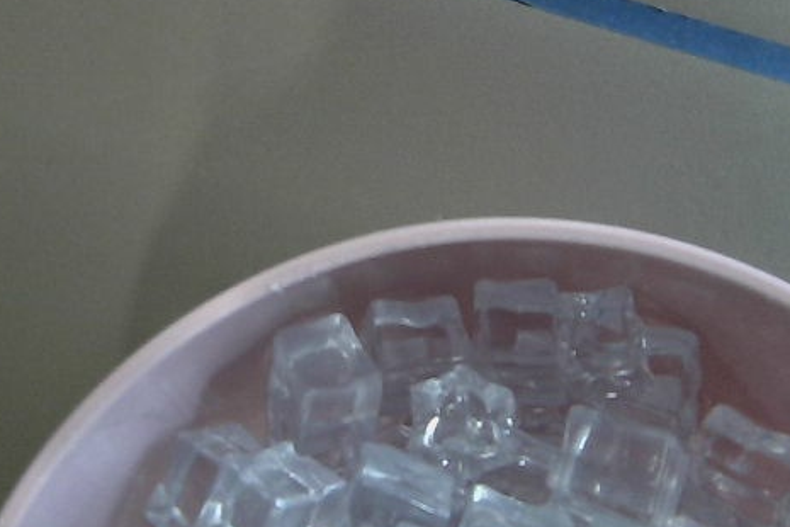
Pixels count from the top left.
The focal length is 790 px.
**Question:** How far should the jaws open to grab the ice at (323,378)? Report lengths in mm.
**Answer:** 27 mm

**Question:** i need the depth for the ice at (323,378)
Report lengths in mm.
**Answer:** 185 mm

